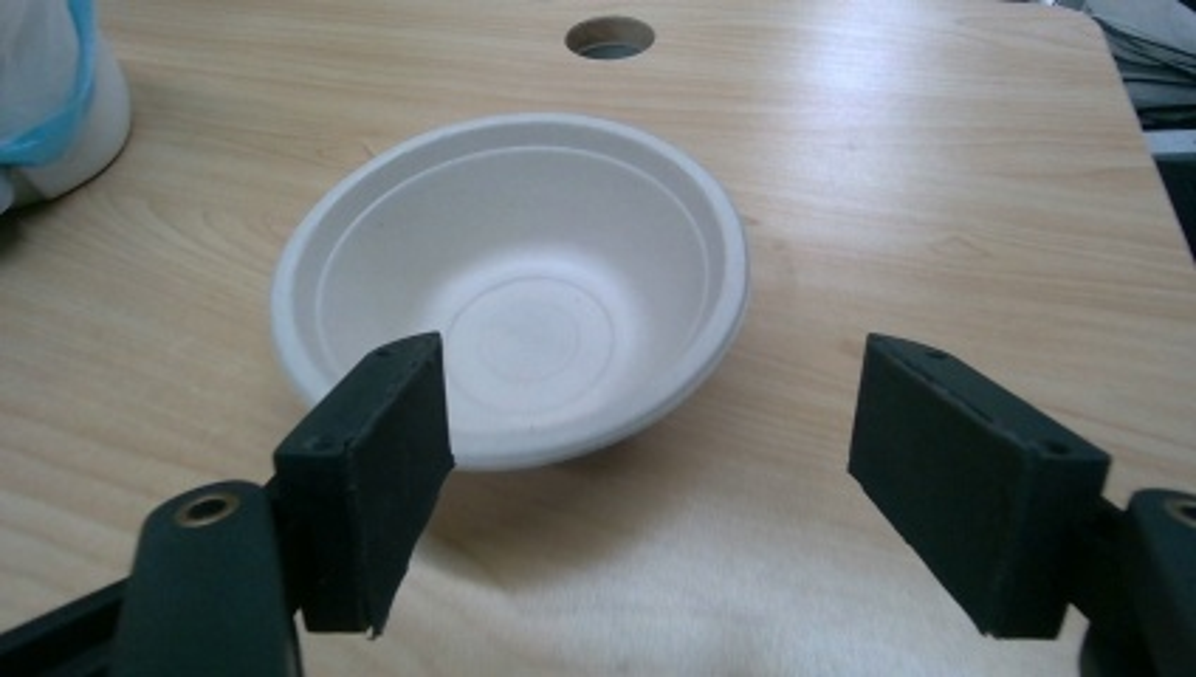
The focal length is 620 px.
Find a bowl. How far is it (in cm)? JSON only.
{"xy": [534, 232], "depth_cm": 22.2}
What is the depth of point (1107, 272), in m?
0.219
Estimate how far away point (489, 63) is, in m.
0.327
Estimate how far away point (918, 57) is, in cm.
31.1
